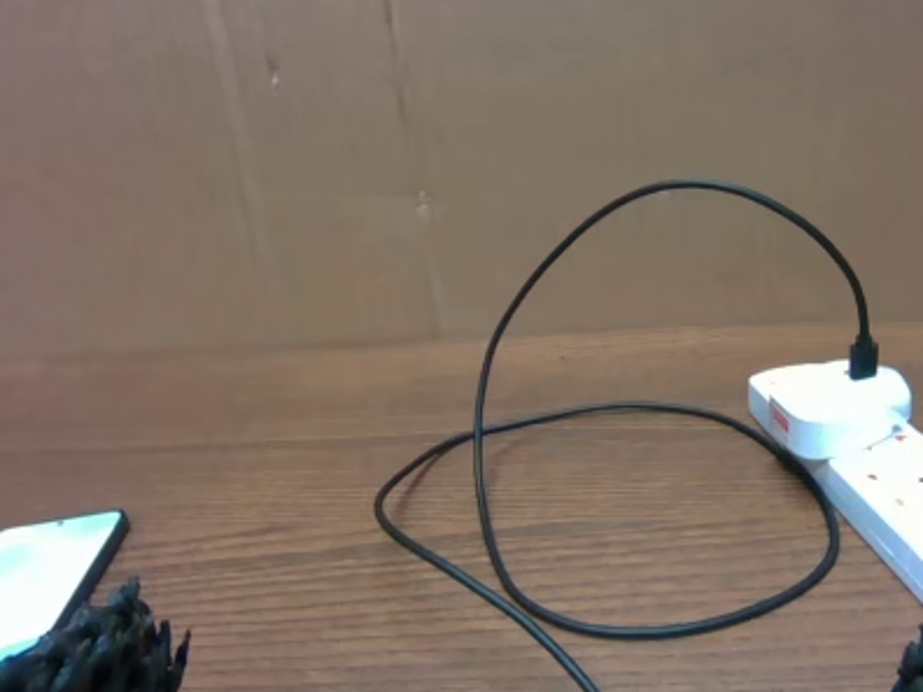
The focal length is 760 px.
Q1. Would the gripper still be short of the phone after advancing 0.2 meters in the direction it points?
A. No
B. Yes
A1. B.

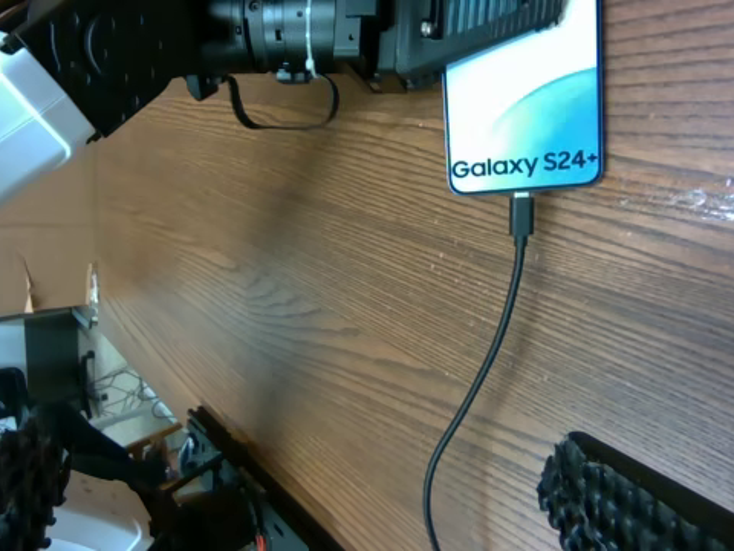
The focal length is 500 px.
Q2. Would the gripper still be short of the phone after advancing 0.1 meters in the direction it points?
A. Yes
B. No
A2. A.

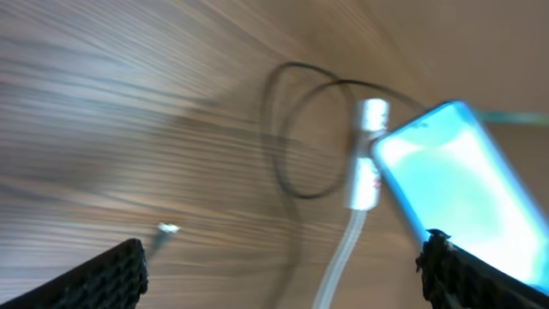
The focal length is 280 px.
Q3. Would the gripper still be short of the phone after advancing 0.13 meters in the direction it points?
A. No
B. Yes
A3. A.

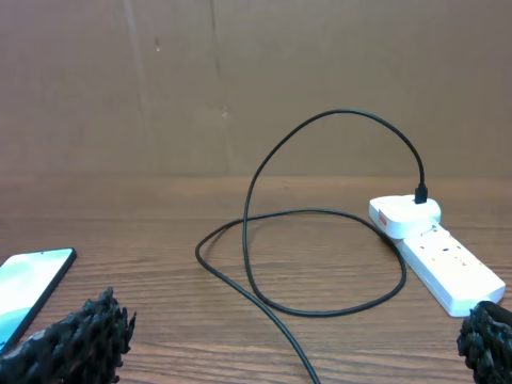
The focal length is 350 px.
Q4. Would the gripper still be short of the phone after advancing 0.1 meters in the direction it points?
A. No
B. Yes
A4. B.

